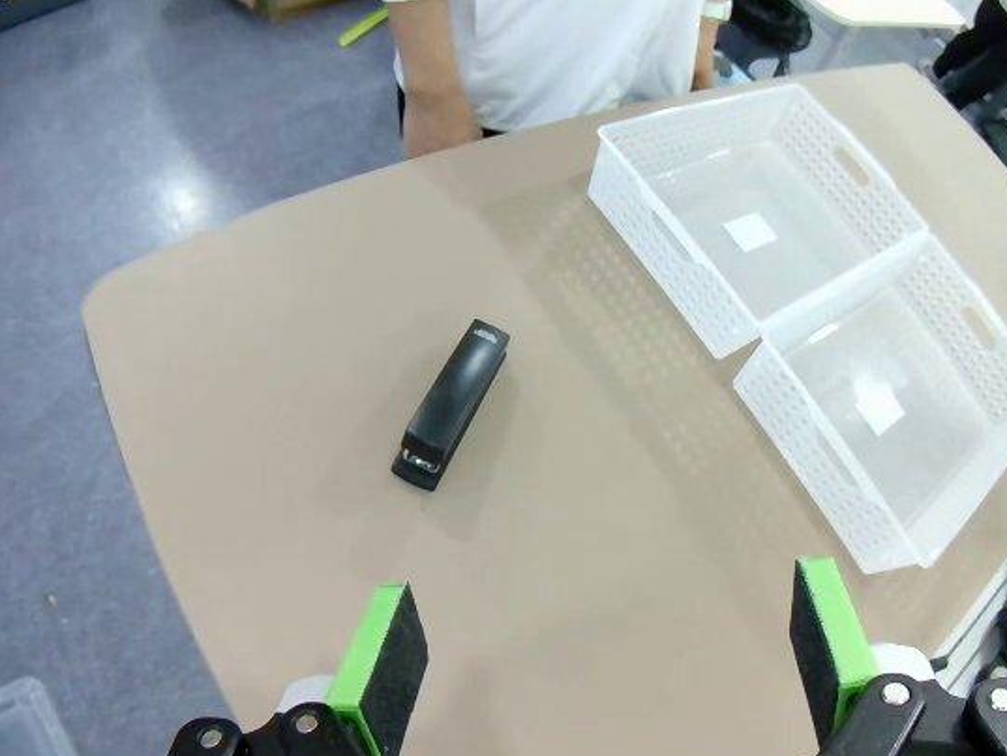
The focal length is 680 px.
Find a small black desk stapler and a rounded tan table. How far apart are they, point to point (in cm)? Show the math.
Small black desk stapler: pixel (452, 406), depth ≈ 41.9 cm
Rounded tan table: pixel (255, 409), depth ≈ 44.0 cm
Gap across the image ≈ 14.1 cm
Depth gap = 44.0 - 41.9 = 2.1 cm
Straight-line distance = √(gap across the image² + depth gap²) = √(14.1² + 2.1²) = 14.3 cm
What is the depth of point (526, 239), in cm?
55.6
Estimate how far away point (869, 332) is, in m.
0.608
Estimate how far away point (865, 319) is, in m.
0.615
